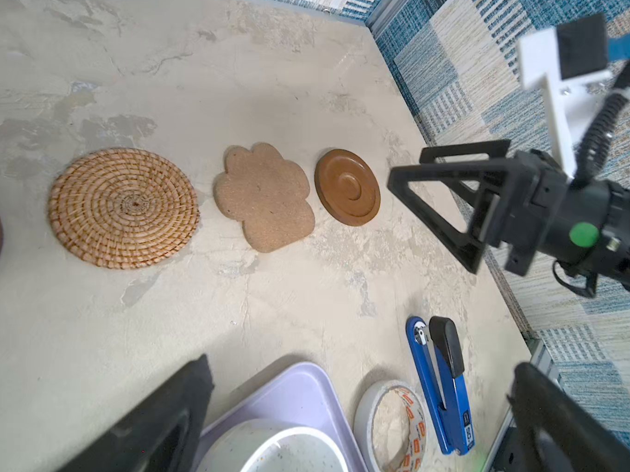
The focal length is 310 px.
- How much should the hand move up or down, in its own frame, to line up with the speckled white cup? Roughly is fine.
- 22 cm down.
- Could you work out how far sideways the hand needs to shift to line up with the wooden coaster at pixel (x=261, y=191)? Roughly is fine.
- 11 cm to the left.
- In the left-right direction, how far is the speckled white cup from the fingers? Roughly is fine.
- 7 cm to the left.
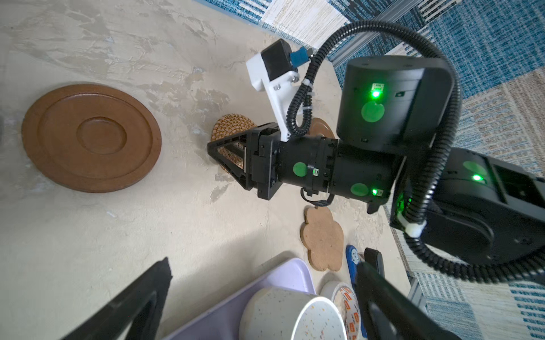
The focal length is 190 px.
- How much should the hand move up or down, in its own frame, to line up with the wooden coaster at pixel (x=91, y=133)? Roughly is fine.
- 3 cm up.
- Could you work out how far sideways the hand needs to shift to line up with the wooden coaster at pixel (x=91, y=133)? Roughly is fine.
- 17 cm to the left.
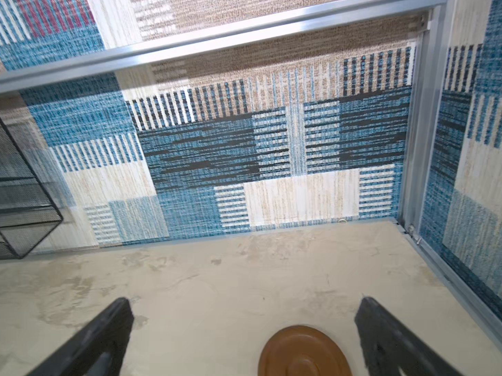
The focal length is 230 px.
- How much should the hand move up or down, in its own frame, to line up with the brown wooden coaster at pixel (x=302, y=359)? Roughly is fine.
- 23 cm down.
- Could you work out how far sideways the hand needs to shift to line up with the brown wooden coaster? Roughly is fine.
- 7 cm to the right.
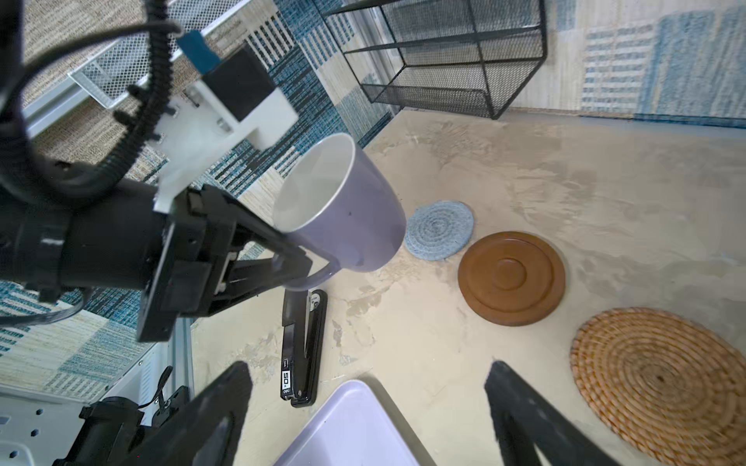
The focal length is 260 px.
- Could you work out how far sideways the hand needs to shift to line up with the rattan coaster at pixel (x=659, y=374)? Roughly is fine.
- 23 cm to the right.
